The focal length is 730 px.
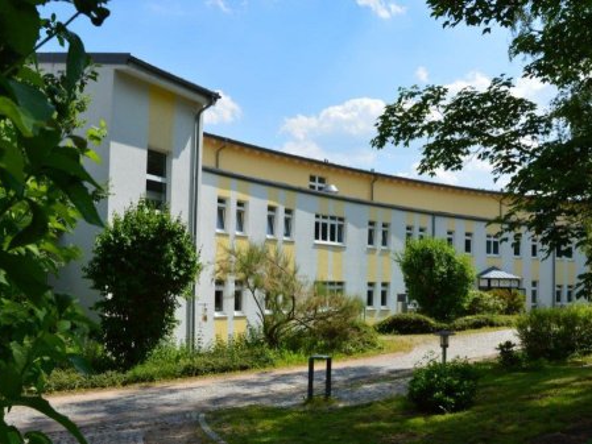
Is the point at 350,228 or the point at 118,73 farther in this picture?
the point at 350,228

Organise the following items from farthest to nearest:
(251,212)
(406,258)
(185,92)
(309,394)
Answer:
(406,258) > (251,212) > (185,92) > (309,394)

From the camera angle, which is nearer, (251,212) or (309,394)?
(309,394)

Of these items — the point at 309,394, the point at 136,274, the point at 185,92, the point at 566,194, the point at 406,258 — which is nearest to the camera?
the point at 566,194

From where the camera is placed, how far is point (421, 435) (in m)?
10.00

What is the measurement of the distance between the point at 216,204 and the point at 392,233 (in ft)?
49.2

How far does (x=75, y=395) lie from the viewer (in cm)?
1639

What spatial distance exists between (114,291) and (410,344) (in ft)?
42.0

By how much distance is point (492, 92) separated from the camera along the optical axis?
11.3 metres

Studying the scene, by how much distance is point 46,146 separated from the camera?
94cm

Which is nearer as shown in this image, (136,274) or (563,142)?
(563,142)

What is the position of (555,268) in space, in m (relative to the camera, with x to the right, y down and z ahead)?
(18.62, 3.31, 52.04)

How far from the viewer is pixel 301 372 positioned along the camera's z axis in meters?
20.8

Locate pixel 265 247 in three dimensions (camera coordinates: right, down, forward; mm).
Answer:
(-1057, 876, 25760)

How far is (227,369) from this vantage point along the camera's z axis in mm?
21039

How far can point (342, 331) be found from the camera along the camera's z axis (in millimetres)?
25521

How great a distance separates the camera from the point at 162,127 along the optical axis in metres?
23.5

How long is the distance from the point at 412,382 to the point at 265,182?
1872 centimetres

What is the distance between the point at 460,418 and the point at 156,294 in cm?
1142

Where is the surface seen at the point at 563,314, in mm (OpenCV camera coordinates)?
(7463, 2575, 20239)

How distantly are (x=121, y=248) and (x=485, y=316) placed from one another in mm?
21464

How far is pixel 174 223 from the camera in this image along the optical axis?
20.6 m

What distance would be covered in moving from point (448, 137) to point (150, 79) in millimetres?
13206
